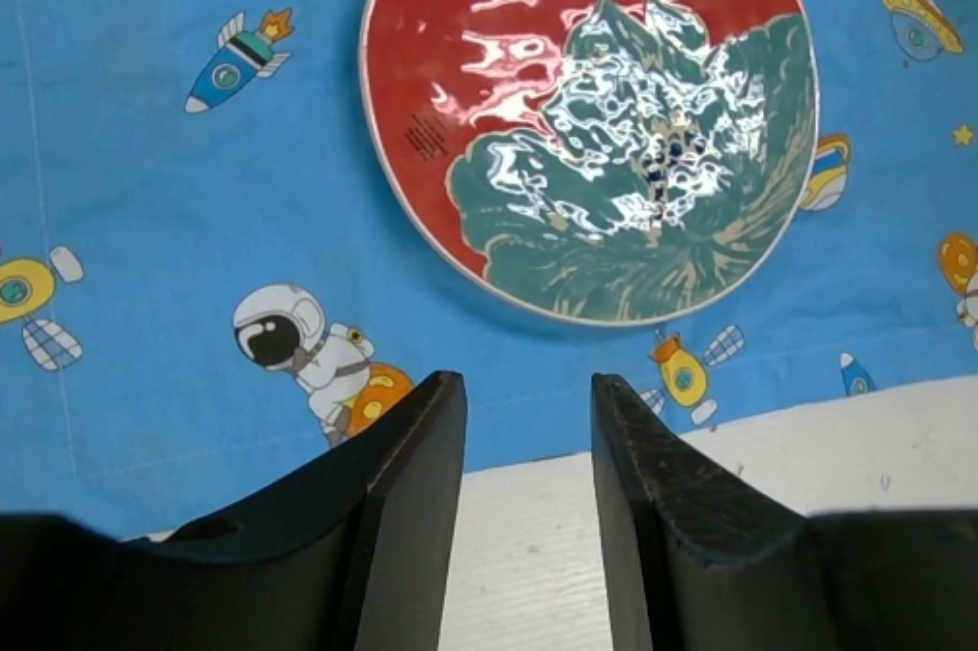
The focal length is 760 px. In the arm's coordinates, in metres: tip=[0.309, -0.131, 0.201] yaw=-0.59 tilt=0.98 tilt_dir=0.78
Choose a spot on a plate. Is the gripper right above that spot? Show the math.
Plate: pixel (586, 84)
Where the gripper would land: (416, 368)
Error right in the image ≈ 0.075 m
Error up in the image ≈ 0.129 m
Image right, in the arm's axes = (cos(yaw), sin(yaw)) = (cos(-0.59), sin(-0.59)) = (0.831, -0.556)
Image up, in the arm's axes = (-sin(yaw), cos(yaw)) = (0.556, 0.831)
Move = error right × image right + error up × image up = 0.075 × (0.831, -0.556) + 0.129 × (0.556, 0.831) = (0.134, 0.065) m
Target = tip + move = (0.309, -0.131) + (0.134, 0.065) = (0.443, -0.066) m
Length of the move = √(0.134² + 0.065²) = 0.149 m
Lined up (within 0.02 m)? 0.149 ≥ 0.02, so no
